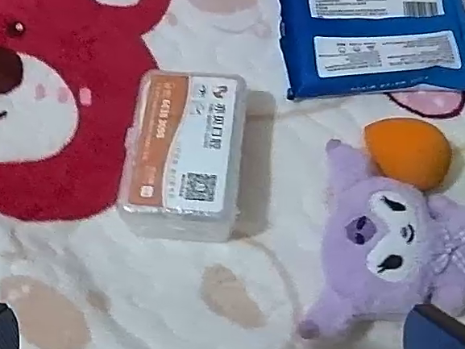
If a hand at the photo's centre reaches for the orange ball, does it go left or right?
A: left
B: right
B: right
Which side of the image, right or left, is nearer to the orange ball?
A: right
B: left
A: right
